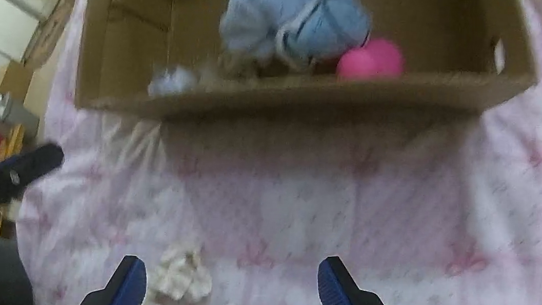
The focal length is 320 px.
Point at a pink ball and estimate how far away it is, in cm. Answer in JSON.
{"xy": [373, 59], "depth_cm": 17.4}
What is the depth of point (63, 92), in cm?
39.1
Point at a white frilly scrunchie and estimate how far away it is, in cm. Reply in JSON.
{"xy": [182, 278], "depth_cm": 19.9}
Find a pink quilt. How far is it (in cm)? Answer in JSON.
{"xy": [493, 215], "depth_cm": 13.4}
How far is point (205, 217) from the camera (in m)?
0.23
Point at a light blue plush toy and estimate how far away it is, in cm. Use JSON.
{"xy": [288, 15], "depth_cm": 18.7}
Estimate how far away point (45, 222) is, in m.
0.32
